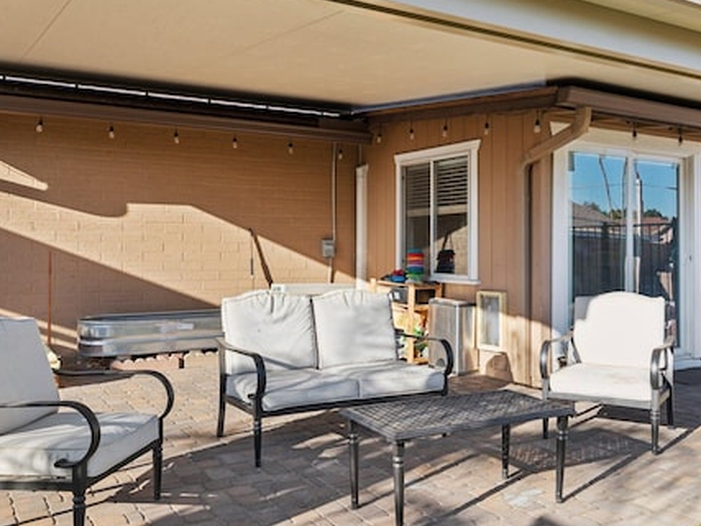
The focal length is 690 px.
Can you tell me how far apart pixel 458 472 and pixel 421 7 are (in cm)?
268

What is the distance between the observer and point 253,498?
151 inches

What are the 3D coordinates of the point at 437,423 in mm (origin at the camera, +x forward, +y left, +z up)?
(3467, -434, -792)

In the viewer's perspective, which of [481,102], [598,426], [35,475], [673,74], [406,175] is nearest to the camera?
[35,475]

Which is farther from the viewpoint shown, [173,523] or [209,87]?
[209,87]

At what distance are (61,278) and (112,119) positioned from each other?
5.87 ft

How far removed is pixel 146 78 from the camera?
22.0 feet

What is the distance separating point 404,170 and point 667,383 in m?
4.09

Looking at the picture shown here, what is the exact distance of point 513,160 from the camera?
22.1 ft

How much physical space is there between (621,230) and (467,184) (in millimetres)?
1662

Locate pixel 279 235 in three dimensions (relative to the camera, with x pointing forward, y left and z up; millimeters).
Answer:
(8578, 863, 338)

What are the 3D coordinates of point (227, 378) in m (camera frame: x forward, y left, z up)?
(4.91, 0.85, -0.80)

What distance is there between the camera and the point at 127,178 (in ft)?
25.3

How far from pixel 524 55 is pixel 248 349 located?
2964 mm

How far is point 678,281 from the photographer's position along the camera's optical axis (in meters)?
7.60

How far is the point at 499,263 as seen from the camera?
6.92 m

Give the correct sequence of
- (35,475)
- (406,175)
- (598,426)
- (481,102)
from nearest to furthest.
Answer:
(35,475)
(598,426)
(481,102)
(406,175)

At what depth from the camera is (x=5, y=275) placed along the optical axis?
7172 millimetres

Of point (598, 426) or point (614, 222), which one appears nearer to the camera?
point (598, 426)

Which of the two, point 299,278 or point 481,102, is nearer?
point 481,102

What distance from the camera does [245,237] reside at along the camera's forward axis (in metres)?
8.36

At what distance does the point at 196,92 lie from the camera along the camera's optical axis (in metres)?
7.34

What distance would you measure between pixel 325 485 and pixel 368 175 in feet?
17.8
